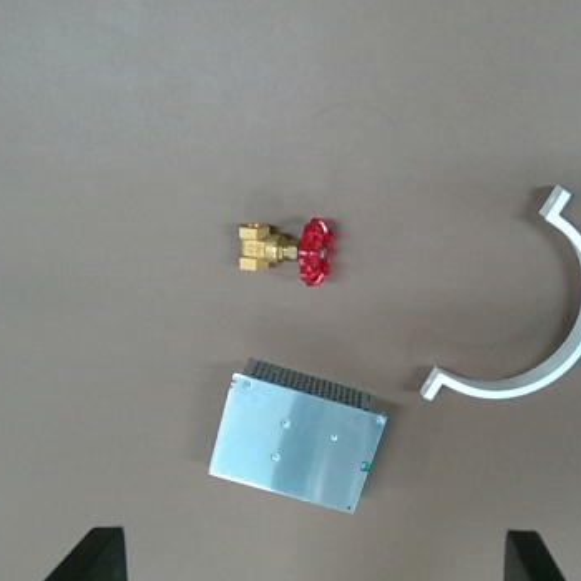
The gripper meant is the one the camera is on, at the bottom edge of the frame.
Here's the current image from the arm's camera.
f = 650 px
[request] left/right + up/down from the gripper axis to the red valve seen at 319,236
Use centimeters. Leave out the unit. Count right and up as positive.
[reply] [-1.7, 9.8]
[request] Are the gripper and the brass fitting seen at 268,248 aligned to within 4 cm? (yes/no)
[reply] No.
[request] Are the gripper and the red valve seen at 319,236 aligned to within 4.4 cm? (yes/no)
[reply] No.
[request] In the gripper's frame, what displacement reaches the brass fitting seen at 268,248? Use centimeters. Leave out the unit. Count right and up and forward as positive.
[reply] [-5.8, 9.0, 34.3]
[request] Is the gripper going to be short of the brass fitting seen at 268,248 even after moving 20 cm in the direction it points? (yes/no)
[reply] Yes.
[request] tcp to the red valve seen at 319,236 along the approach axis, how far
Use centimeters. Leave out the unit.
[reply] 32.9
